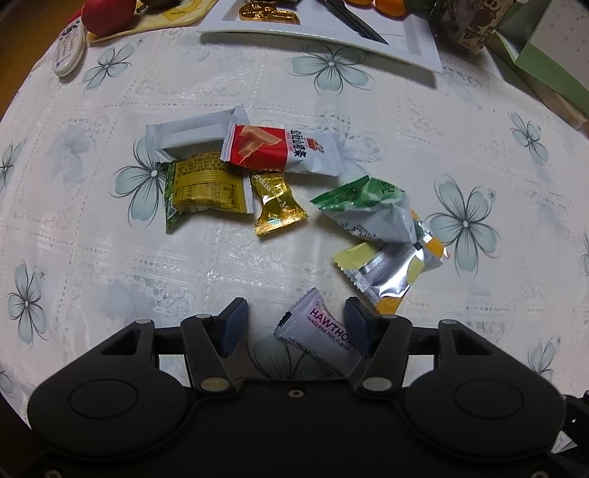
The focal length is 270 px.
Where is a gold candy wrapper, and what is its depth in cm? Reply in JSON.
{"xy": [278, 210], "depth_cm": 17.1}
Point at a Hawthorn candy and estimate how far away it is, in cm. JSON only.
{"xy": [318, 333], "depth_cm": 15.2}
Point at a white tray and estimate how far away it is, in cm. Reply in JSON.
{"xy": [423, 48], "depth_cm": 21.0}
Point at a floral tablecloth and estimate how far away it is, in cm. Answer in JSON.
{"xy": [331, 110], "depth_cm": 20.1}
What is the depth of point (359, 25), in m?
0.216
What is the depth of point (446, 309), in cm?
17.6
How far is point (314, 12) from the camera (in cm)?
23.0
